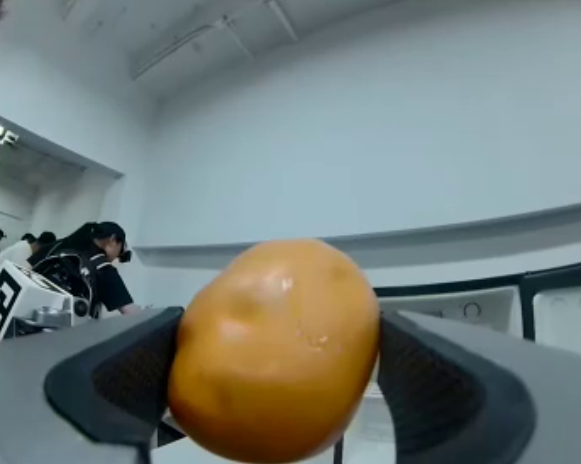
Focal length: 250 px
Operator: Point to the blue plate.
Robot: not in this picture
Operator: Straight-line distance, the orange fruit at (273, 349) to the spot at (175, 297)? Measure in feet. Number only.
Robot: 6.7
